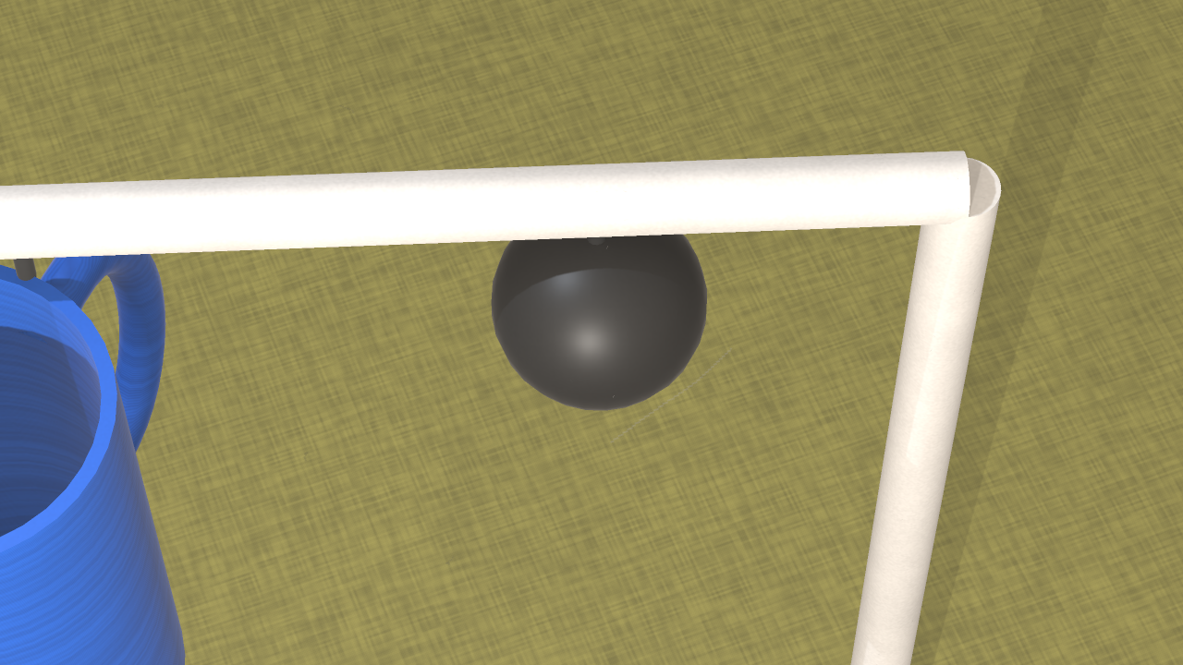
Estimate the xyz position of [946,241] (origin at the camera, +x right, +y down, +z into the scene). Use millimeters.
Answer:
(68, -17, 637)

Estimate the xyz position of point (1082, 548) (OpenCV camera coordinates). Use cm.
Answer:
(15.2, 6.7, 103.2)

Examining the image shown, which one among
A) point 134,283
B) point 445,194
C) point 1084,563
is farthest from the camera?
point 1084,563

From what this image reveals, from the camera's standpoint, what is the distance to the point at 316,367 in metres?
1.066

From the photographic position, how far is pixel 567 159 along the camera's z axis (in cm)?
111.2

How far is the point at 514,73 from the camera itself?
1131mm

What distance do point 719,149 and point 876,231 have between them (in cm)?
6.1

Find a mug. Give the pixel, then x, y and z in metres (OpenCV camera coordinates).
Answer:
[102, 523], at (-0.093, 0.036, 0.632)

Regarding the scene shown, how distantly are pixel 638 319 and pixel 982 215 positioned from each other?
6.9 centimetres

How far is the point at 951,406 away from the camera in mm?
689

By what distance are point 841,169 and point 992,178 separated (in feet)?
0.099

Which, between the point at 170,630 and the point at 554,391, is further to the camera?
the point at 170,630

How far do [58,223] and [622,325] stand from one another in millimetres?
108

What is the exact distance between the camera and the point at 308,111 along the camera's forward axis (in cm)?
112.2

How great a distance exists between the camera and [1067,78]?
1132mm

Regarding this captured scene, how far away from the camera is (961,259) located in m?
0.641

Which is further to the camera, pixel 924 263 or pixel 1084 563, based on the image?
pixel 1084 563

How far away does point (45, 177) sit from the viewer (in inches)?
43.53
